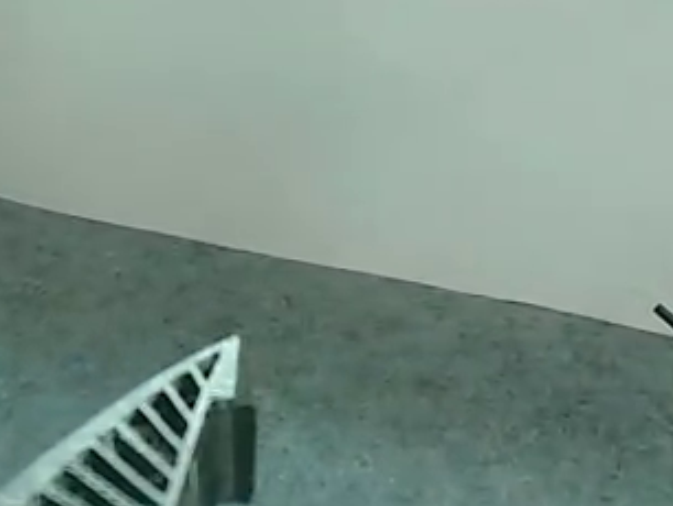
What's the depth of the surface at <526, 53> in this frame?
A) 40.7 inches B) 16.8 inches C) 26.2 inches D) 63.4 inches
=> B)
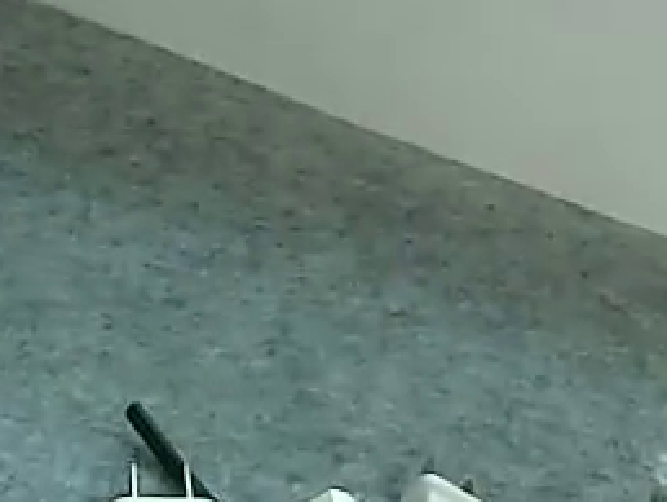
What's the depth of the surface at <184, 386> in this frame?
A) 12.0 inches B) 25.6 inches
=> A)
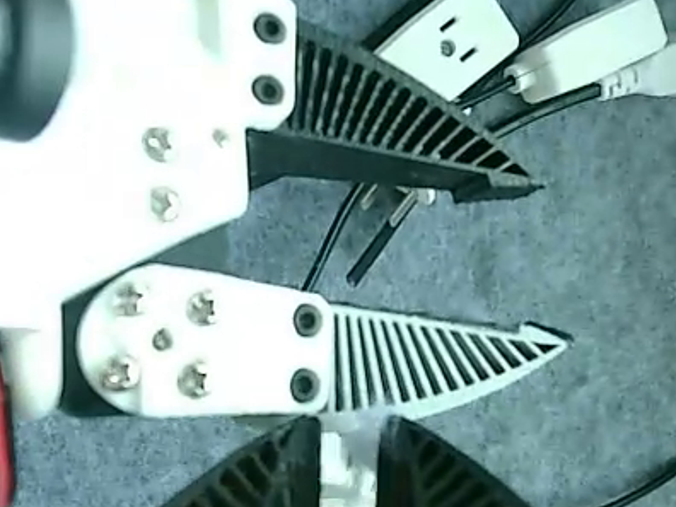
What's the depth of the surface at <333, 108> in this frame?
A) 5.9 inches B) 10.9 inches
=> A)
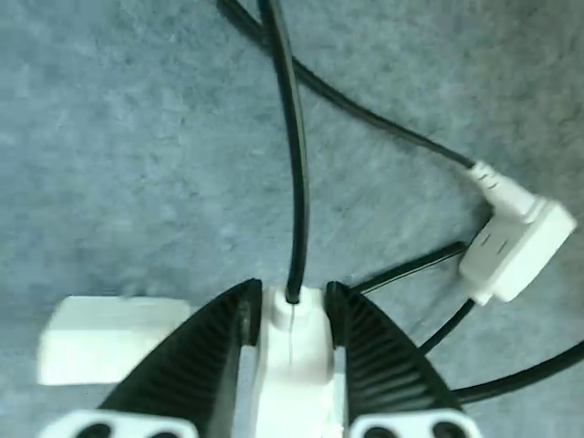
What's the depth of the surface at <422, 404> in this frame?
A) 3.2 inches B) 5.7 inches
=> A)
